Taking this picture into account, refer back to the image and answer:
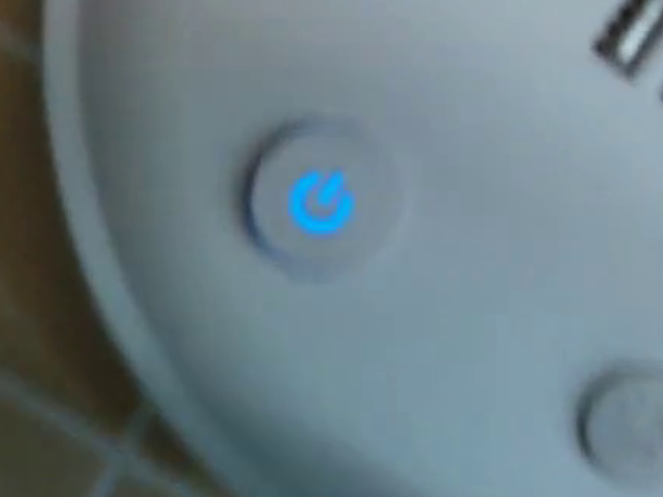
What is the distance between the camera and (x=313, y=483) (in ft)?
0.52

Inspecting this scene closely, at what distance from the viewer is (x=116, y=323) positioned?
0.515ft

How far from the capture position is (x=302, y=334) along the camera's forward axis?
0.505 feet

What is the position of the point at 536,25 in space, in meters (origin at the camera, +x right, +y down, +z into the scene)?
(0.021, -0.023, 0.153)

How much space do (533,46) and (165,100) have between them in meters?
0.04

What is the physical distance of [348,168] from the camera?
151 mm

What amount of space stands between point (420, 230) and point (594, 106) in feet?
0.07

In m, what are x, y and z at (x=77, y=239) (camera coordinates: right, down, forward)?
(-0.028, -0.001, 0.156)

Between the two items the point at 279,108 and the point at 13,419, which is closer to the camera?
the point at 279,108

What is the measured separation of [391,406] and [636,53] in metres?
0.04

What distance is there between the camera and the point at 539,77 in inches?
6.03

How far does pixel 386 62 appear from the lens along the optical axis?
152 mm

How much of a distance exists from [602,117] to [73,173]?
0.06m

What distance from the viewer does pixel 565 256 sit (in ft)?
0.51

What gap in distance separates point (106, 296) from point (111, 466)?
37 millimetres

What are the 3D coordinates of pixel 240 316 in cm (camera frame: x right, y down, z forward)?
(-1.0, 0.7, 15.4)

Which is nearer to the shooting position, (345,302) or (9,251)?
(345,302)

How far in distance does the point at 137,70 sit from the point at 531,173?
4.3 cm

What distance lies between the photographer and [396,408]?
15.5 centimetres

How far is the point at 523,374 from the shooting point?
155 mm
